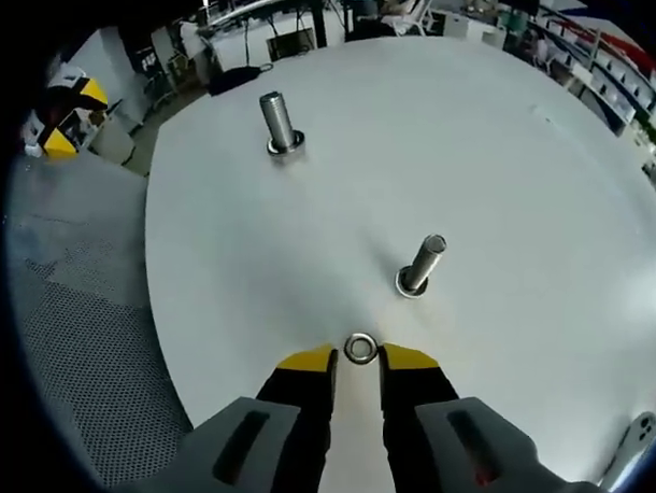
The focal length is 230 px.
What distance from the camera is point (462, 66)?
29.6 centimetres

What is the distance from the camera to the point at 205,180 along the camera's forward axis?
0.681 feet

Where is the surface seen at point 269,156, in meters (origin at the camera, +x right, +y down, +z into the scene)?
(-0.058, -0.087, 0.205)

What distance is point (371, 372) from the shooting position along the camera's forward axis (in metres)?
0.113

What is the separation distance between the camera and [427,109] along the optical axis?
21.4 cm

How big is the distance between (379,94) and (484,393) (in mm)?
324

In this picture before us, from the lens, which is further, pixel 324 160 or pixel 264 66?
pixel 264 66

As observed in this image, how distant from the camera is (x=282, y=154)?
0.594ft

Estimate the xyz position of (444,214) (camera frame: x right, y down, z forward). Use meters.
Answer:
(0.085, -0.023, 0.150)

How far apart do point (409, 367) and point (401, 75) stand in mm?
374

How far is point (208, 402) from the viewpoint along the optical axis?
11.4 centimetres

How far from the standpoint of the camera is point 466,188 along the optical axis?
0.157m

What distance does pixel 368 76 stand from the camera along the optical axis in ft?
0.889

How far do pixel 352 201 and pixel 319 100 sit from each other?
0.174 m

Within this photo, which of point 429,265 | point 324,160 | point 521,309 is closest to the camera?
point 429,265

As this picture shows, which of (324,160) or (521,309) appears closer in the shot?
(521,309)

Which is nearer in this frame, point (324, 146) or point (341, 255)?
point (341, 255)

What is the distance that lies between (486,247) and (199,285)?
215 millimetres

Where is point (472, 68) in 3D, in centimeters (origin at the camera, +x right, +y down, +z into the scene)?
(29.1, -37.9, 29.3)

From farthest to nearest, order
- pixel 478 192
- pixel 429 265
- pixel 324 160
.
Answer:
pixel 324 160 > pixel 478 192 > pixel 429 265

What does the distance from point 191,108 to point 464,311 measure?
20.87 inches

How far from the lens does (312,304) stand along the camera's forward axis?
0.448 ft

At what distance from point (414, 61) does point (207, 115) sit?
384mm
